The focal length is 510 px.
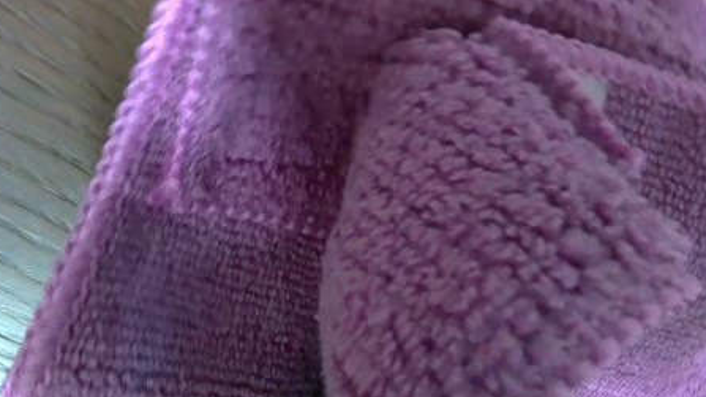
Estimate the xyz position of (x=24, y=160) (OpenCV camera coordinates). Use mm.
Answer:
(-52, -6, 82)

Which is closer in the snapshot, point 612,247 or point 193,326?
point 612,247

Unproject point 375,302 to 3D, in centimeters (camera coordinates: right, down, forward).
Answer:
(0.3, 1.4, 7.1)

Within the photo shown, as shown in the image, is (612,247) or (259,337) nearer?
(612,247)

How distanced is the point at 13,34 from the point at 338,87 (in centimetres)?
5.0

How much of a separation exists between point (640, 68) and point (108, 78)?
9.5cm

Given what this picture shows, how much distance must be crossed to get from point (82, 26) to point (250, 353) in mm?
62

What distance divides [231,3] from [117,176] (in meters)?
0.032

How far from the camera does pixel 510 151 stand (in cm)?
7.2

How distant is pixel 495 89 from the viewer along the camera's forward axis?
0.080 meters

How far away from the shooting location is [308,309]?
98 mm

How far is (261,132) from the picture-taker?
0.089 metres

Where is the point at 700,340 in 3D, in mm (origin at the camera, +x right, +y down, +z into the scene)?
(84, 34, 120)

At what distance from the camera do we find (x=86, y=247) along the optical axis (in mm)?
82

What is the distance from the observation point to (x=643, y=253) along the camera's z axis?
0.199ft

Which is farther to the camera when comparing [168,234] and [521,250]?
[168,234]

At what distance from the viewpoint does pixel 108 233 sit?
82 millimetres

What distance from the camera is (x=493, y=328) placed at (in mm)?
60

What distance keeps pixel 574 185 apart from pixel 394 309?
0.095 ft

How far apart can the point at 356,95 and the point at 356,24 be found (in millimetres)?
12

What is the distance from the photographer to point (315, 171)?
0.306ft
